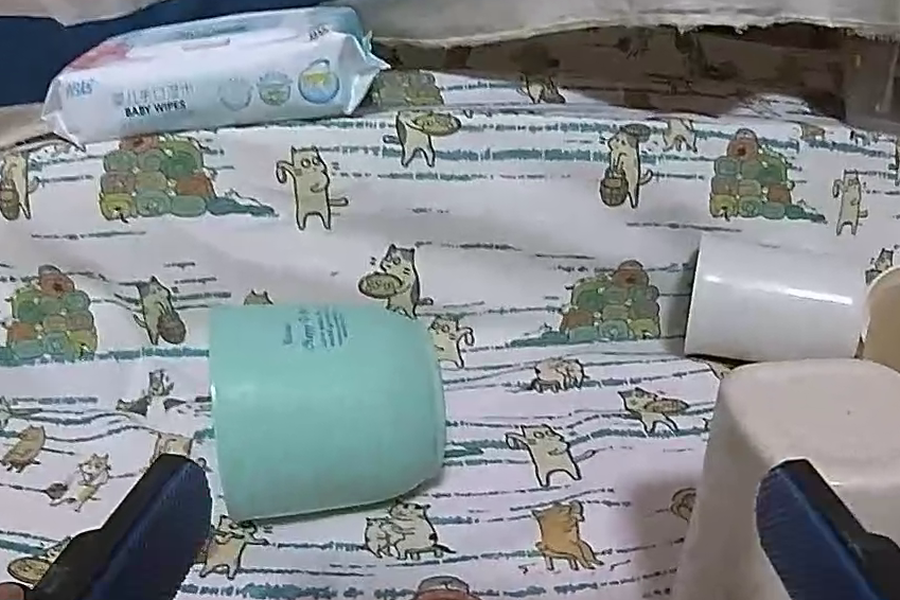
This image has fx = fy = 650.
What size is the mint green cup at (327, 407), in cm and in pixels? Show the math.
Physical size ≈ 8.5 cm
Endpoints: (322, 305), (334, 514)
Size in pixels = √((334 − 322)² + (514 − 305)²) = 209 px
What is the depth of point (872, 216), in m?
0.46
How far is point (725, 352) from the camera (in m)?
0.39
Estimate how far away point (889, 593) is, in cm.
6.6
